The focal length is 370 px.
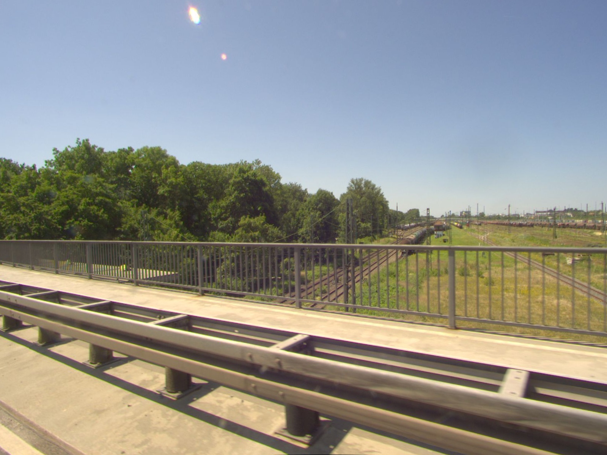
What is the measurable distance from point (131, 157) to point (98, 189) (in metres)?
17.9

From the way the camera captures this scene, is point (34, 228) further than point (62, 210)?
No

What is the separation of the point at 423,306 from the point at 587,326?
13.9 m

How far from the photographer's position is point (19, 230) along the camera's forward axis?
41.2 meters

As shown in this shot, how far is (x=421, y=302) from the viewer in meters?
40.7

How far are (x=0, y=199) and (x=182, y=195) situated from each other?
29578 millimetres

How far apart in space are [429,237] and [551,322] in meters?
31.3

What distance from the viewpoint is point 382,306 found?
37.9 metres

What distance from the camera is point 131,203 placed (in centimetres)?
5916

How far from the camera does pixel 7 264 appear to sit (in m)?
15.3

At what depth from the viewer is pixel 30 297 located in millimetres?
4692

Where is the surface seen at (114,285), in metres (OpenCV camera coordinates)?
(-4.33, 1.29, 8.74)

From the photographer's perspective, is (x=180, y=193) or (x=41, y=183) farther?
(x=180, y=193)

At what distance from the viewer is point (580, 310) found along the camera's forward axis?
3700cm

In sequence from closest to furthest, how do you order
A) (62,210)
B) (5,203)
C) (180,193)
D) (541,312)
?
1. (541,312)
2. (62,210)
3. (5,203)
4. (180,193)

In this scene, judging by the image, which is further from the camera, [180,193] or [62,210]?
[180,193]

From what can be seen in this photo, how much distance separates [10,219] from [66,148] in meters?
28.9

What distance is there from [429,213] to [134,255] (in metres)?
60.8

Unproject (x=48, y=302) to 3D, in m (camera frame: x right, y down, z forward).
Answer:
(-3.22, 0.91, 4.84)

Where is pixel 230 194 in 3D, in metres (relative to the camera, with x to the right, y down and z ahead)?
(-13.98, -6.14, 72.41)

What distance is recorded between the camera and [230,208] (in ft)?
234

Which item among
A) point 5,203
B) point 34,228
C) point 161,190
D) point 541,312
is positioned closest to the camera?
point 541,312

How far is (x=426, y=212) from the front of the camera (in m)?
63.7
